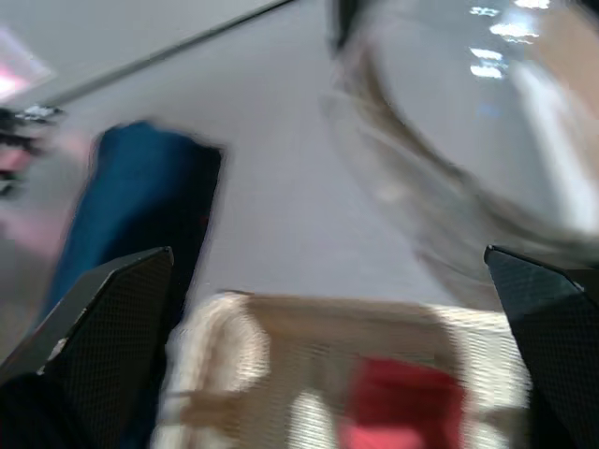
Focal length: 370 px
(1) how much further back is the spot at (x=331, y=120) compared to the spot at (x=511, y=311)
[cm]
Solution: 96 centimetres
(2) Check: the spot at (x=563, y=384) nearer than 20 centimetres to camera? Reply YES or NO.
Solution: YES
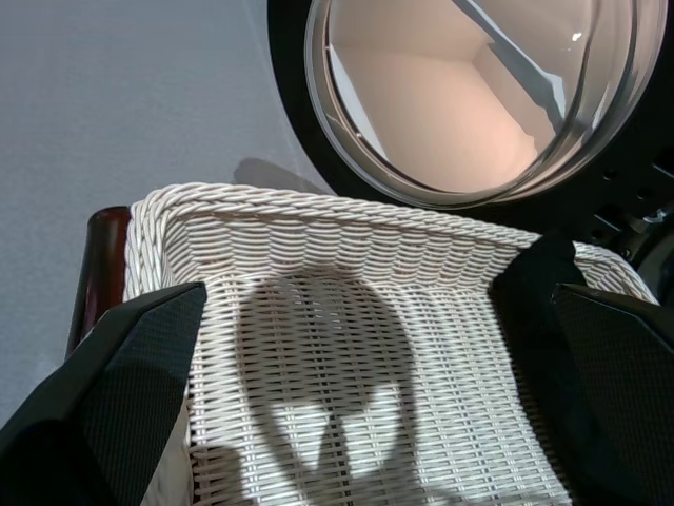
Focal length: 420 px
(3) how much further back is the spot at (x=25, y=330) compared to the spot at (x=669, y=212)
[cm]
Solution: 16 centimetres
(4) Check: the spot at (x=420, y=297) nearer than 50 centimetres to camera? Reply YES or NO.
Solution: YES
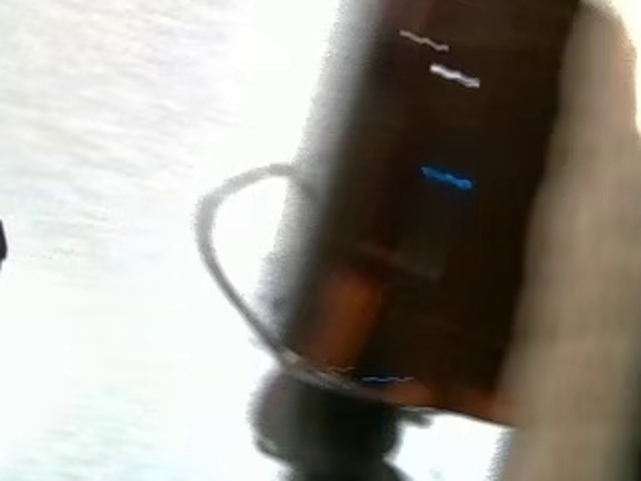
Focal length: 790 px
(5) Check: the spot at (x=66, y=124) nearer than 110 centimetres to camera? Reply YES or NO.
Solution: YES
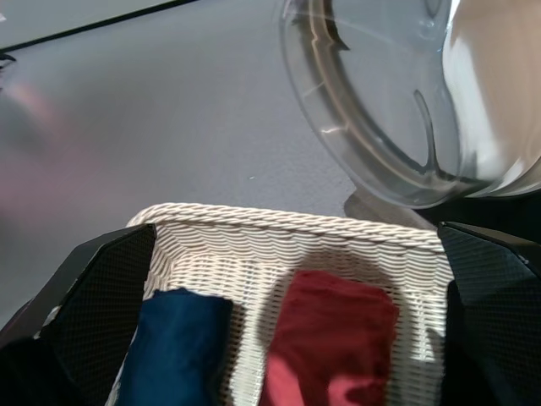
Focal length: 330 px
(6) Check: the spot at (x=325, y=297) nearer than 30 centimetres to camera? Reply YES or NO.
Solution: YES
